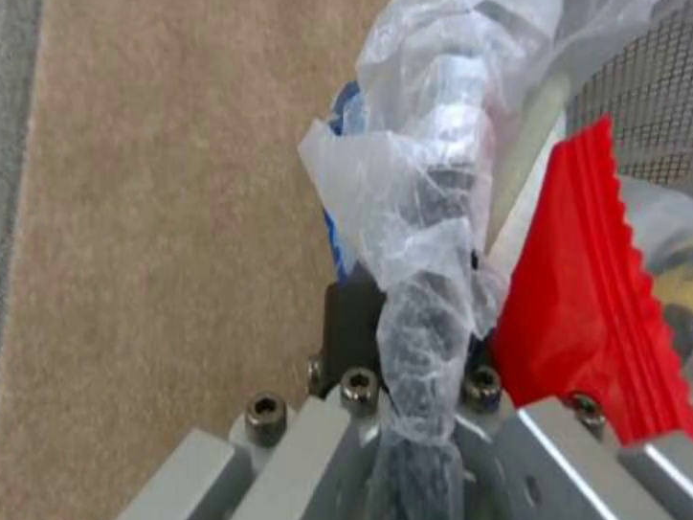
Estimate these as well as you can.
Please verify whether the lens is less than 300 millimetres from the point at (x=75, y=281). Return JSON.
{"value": false}
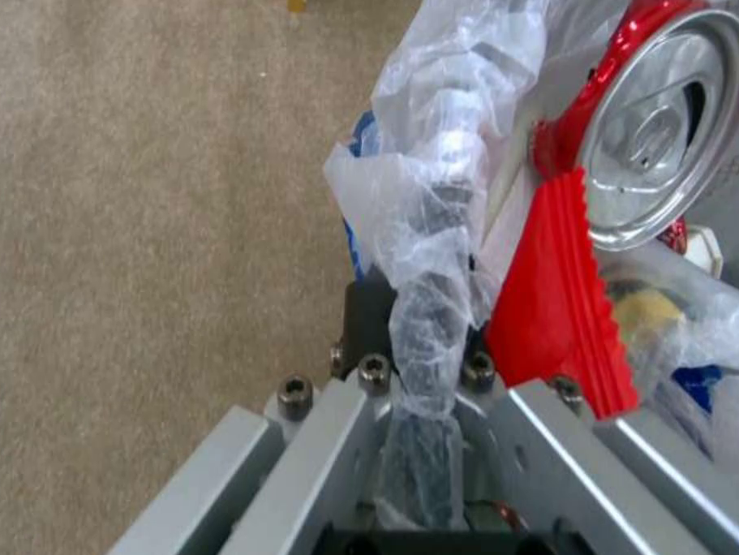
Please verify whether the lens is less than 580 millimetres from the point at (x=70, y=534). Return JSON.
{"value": true}
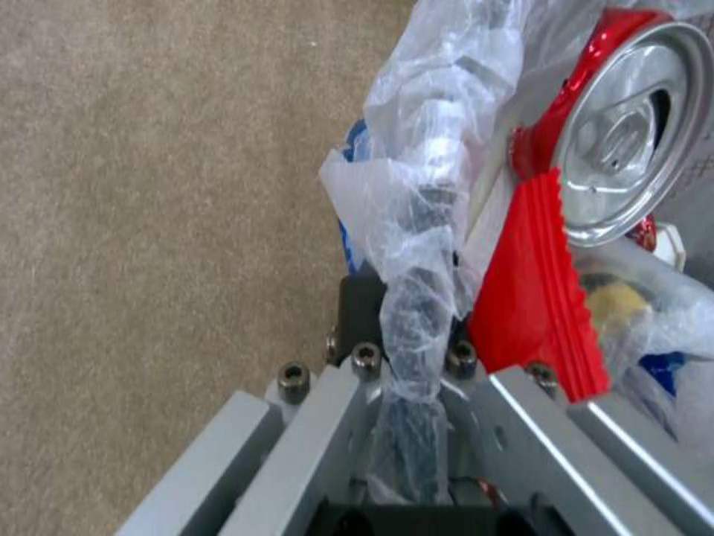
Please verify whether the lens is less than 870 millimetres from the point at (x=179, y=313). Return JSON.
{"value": true}
